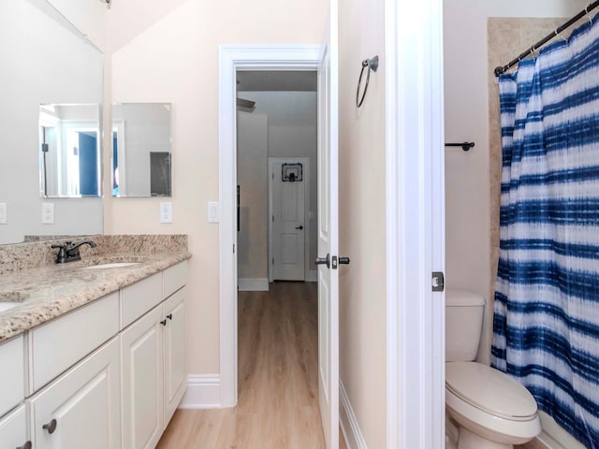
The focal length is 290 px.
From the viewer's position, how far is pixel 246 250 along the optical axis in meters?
4.68

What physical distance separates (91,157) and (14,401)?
4.88 feet

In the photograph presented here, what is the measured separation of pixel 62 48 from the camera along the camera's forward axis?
1539 millimetres

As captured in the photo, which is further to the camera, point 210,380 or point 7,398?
point 210,380

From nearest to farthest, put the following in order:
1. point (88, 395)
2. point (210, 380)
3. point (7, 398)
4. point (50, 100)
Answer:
point (7, 398), point (88, 395), point (50, 100), point (210, 380)

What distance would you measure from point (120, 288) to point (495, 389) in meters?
1.53

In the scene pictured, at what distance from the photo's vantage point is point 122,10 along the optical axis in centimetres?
185

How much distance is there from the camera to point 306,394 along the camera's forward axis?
194 cm

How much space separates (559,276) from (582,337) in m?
0.28

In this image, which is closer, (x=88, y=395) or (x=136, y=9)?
(x=88, y=395)

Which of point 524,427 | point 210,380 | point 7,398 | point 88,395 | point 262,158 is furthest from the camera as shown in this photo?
point 262,158

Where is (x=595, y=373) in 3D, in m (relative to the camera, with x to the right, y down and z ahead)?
(1.17, 0.59, 1.16)

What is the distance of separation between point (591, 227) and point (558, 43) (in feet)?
2.82

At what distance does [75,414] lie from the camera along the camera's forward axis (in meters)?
0.82

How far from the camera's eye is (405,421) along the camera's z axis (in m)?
0.86

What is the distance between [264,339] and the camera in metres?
2.80

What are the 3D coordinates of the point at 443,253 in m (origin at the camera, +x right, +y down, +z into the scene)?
(0.41, 0.08, 0.85)

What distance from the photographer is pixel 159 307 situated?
1.41 metres

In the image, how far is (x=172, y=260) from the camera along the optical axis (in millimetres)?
1551

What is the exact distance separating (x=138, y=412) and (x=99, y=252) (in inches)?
39.3

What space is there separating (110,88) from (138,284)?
1383 millimetres

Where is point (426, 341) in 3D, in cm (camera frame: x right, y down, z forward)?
(37, 34, 85)

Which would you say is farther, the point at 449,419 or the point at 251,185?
the point at 251,185
